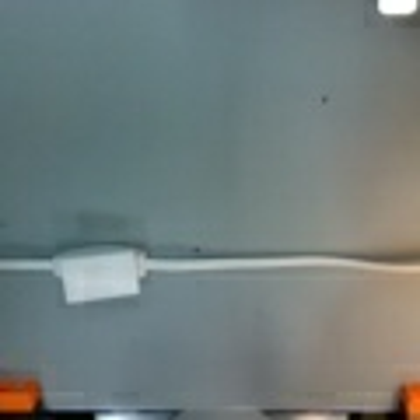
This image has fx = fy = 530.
the inline switch - width: 3.3 cm
the inline switch end-to-end length: 5.0 cm
measured depth of the inline switch: 32.5 cm
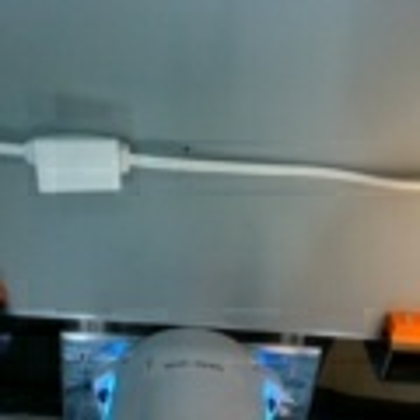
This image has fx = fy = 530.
the box - width: 3.0 cm
the box end-to-end length: 5.2 cm
measured depth of the box: 29.3 cm
